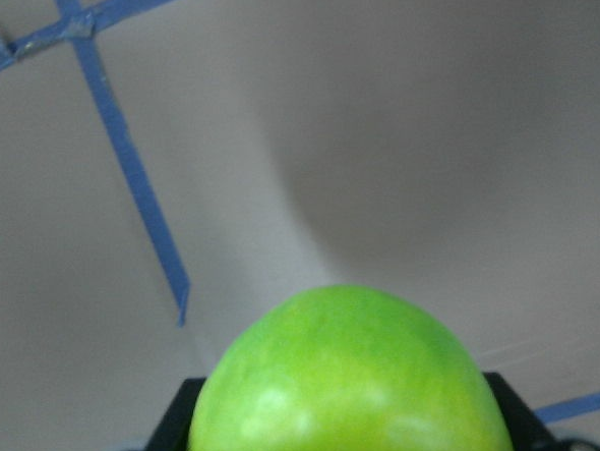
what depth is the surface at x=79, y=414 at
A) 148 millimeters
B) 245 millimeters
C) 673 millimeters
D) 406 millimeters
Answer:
B
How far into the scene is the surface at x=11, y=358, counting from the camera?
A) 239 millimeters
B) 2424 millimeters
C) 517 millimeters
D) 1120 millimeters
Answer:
A
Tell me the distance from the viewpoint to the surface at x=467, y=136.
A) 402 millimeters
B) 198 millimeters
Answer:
B
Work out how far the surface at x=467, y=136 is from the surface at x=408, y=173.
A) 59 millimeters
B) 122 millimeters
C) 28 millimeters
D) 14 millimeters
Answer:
C
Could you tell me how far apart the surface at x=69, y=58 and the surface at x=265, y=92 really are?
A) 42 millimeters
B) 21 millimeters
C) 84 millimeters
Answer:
C
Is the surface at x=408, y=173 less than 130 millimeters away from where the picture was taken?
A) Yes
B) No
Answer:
B
